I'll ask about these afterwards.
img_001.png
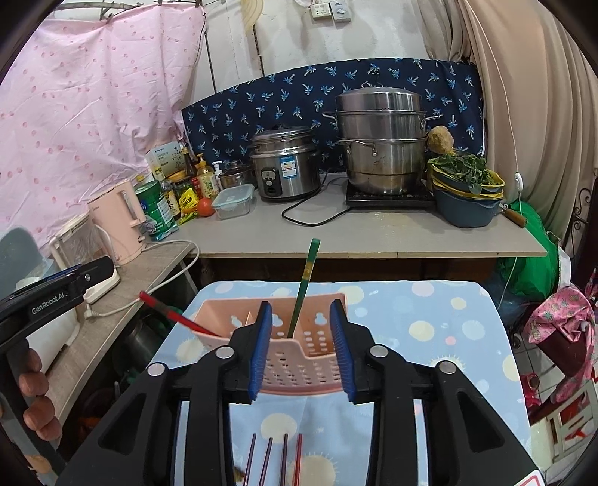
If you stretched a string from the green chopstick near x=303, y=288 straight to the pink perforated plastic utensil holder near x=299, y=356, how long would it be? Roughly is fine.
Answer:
8 cm.
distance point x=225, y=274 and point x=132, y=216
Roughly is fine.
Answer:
40 cm.
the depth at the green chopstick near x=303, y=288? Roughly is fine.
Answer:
22 cm.
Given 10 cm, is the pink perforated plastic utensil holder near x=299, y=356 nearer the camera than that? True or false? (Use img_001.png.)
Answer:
False.
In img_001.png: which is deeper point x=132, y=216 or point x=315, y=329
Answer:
Point x=132, y=216.
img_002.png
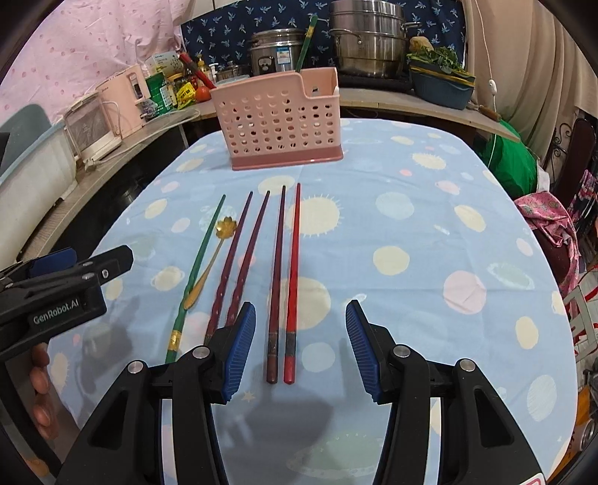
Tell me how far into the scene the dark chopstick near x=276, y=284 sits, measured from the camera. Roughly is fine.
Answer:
20 cm.
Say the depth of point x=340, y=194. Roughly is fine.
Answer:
28 cm.
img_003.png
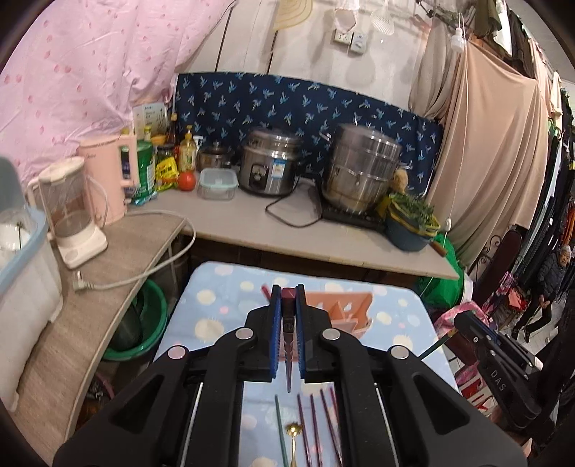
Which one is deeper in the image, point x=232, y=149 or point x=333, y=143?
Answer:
Point x=232, y=149.
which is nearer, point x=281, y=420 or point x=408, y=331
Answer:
Point x=281, y=420.
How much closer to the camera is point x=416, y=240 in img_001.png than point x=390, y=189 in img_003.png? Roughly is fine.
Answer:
41 cm.
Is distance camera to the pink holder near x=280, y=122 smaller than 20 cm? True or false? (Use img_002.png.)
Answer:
False.
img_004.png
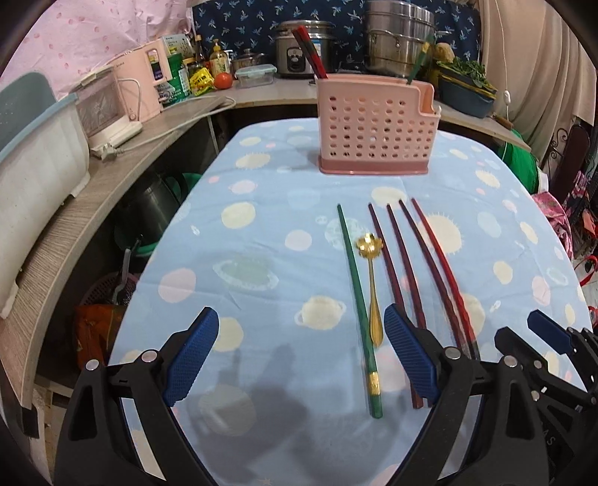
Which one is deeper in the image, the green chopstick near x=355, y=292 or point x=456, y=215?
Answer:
Point x=456, y=215.
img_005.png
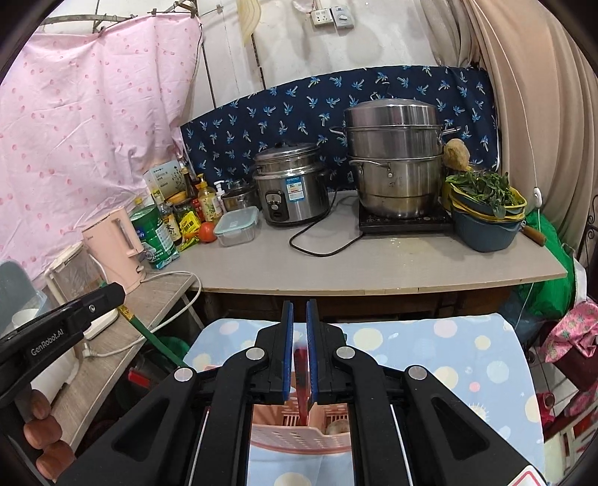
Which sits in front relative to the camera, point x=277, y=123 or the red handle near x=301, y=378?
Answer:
The red handle near x=301, y=378.
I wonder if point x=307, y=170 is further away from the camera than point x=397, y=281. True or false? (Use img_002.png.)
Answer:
True.
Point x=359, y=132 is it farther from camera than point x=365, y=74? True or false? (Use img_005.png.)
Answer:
False.
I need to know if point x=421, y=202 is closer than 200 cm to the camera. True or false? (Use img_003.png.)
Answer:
True.
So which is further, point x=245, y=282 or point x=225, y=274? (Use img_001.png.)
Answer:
Point x=225, y=274.
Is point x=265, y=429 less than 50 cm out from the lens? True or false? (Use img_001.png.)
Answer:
True.
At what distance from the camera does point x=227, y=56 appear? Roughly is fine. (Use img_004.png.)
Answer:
76 cm.
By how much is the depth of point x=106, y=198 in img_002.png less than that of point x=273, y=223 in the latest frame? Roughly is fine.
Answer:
29 cm.
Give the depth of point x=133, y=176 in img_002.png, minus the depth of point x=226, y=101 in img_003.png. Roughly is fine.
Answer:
-37 cm.
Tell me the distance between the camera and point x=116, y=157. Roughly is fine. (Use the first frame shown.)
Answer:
66 cm.
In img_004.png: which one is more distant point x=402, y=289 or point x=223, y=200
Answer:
Point x=223, y=200.
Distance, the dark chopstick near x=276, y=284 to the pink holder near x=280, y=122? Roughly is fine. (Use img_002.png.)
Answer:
23 cm.
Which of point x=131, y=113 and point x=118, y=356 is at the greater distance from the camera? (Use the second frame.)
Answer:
Point x=131, y=113.
